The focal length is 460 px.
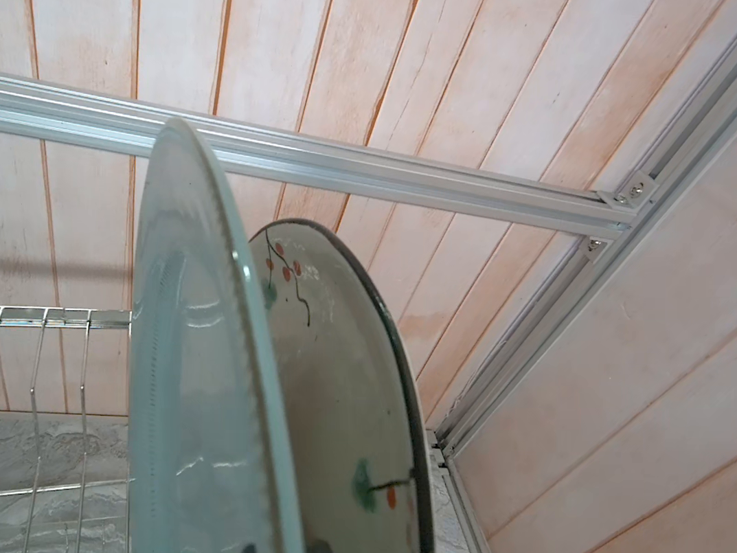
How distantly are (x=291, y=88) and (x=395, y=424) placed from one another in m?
0.348

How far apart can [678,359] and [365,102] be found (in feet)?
1.227

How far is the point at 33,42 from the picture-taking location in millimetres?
315

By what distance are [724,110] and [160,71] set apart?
1.556 ft

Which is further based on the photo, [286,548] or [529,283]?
[529,283]

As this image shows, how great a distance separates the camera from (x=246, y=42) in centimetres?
36.2

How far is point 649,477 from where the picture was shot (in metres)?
0.507

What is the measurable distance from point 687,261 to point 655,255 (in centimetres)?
3.0

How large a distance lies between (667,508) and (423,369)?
0.283 meters

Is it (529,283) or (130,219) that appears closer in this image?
(130,219)

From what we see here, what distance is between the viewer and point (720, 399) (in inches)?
18.39

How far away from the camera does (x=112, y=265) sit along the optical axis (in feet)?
1.436

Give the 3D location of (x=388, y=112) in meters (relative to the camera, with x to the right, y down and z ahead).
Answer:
(0.012, -0.136, 0.429)

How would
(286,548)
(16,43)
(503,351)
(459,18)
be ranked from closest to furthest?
(286,548) → (16,43) → (459,18) → (503,351)

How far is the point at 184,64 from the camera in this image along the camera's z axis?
0.356 m

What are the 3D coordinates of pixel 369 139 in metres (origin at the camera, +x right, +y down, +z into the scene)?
(-0.004, -0.117, 0.437)

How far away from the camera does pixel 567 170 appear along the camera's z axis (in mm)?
514

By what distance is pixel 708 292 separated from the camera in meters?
0.485

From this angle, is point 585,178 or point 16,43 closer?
point 16,43

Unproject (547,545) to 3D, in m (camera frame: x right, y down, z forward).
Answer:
(0.208, 0.306, 0.592)

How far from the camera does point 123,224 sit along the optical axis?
1.368 ft

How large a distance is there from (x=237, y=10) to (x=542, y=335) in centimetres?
48.1

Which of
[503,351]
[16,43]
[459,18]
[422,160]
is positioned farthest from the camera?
[503,351]
